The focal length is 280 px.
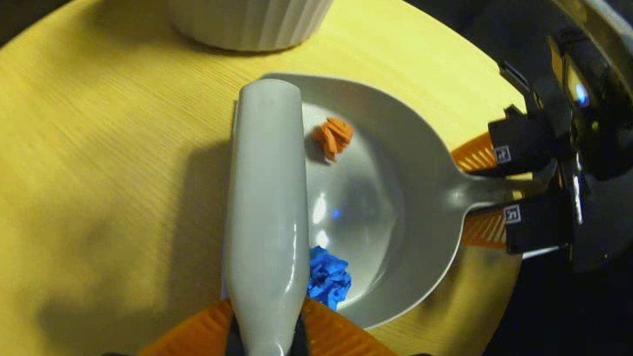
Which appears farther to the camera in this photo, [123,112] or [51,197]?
[123,112]

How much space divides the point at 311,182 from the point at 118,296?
0.18m

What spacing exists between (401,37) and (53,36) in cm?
47.6

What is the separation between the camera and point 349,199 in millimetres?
223

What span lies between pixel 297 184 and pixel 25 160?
243mm

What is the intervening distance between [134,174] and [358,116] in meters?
0.19

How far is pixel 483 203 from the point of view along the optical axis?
0.706 ft

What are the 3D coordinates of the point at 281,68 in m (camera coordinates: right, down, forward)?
(-0.031, -0.125, 0.259)

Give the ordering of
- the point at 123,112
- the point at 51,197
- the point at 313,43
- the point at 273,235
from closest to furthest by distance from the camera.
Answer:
the point at 273,235 < the point at 51,197 < the point at 123,112 < the point at 313,43

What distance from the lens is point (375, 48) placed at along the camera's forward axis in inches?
12.38

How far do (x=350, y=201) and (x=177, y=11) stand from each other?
25.7 cm

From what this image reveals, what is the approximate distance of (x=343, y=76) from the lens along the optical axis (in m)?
0.28

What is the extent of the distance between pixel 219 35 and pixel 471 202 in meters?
0.28

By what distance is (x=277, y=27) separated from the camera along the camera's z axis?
22.1 cm

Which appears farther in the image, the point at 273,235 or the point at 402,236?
the point at 402,236

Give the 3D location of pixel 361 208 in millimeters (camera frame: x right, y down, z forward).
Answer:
(37, 28, 224)

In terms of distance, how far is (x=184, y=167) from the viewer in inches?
7.73

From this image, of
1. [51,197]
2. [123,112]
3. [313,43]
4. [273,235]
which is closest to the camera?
[273,235]

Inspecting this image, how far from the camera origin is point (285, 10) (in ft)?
0.66

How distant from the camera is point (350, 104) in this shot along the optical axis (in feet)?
0.75

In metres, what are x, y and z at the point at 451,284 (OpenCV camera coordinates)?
(0.135, 0.114, 0.230)

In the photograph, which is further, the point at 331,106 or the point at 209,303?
the point at 331,106

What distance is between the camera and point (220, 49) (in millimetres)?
247
